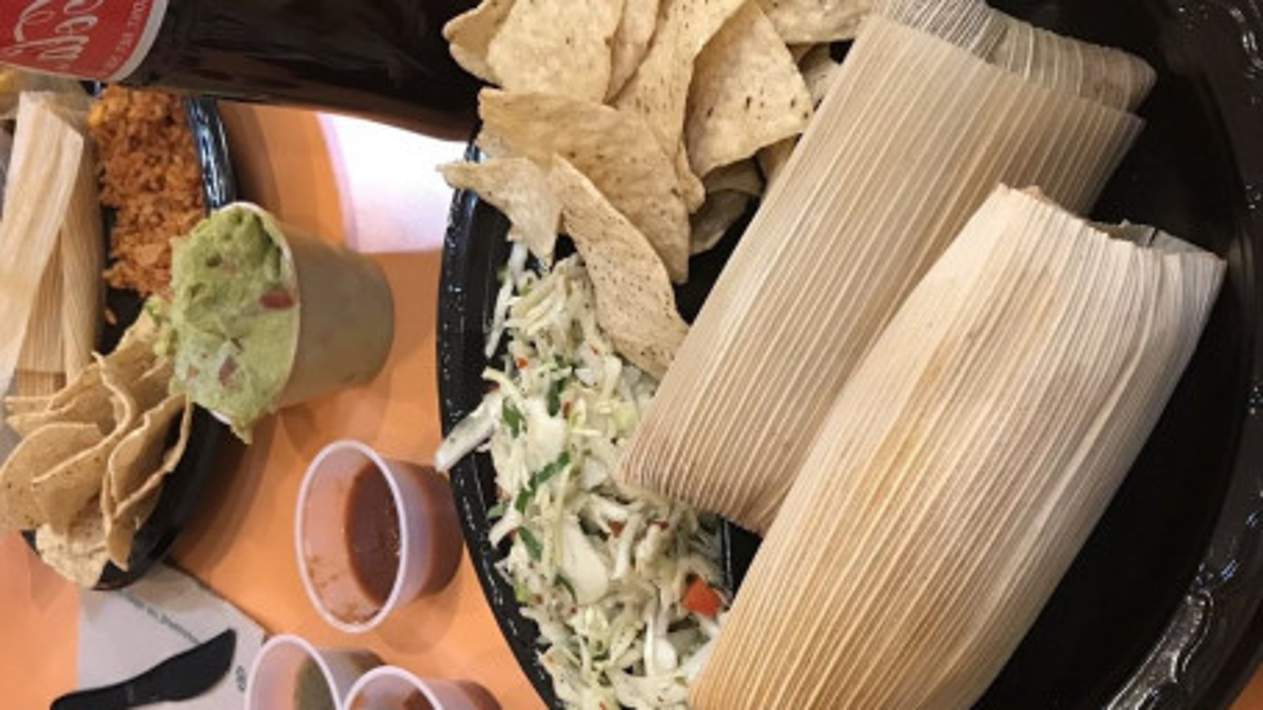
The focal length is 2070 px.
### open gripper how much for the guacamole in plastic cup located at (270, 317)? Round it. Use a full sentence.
The guacamole in plastic cup located at (270, 317) measures 0.08 m across.

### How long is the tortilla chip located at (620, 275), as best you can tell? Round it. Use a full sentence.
The estimated length of the tortilla chip located at (620, 275) is 0.07 m.

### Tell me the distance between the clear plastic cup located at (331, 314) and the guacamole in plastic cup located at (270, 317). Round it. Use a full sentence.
Measured in 3D, the distance from the clear plastic cup located at (331, 314) to the guacamole in plastic cup located at (270, 317) is 0.02 m.

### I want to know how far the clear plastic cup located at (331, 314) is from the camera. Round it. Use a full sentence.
The camera sees the clear plastic cup located at (331, 314) at a depth of 0.75 m.

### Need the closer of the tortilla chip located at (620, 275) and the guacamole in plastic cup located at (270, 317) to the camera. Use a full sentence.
Out of the tortilla chip located at (620, 275) and the guacamole in plastic cup located at (270, 317), closest to the camera is the tortilla chip.

